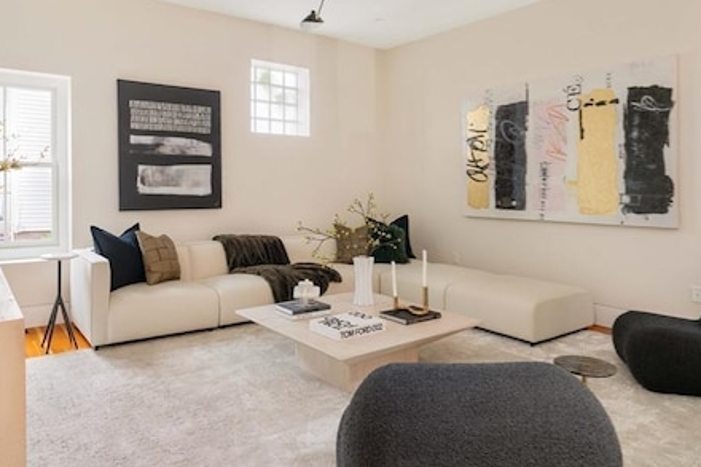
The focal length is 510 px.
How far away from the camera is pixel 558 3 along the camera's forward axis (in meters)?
4.54

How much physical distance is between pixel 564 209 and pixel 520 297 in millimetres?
1160

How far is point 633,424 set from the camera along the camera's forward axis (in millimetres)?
2652

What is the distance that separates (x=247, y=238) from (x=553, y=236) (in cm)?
286

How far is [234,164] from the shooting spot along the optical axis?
17.1ft

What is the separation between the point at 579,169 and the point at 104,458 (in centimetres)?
407

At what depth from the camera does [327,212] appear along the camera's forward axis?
6.01m

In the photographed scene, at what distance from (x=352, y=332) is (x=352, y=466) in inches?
62.9

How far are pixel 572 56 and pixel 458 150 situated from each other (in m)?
1.46

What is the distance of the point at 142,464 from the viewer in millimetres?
2196

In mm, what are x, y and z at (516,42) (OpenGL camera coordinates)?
(1606, 1860, -4875)

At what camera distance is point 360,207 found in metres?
6.32

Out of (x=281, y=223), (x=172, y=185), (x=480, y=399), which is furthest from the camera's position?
(x=281, y=223)

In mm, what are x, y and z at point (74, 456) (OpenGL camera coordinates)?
(-1218, -975, -2245)

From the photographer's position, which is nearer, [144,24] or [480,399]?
[480,399]

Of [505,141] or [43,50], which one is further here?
[505,141]

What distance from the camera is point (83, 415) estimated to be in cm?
263

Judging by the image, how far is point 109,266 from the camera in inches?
142

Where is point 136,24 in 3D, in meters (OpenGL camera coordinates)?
(-1.98, 1.93, -4.45)

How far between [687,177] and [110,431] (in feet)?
13.6

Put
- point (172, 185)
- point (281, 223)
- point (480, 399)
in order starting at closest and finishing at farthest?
point (480, 399)
point (172, 185)
point (281, 223)

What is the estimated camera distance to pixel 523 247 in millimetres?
4994
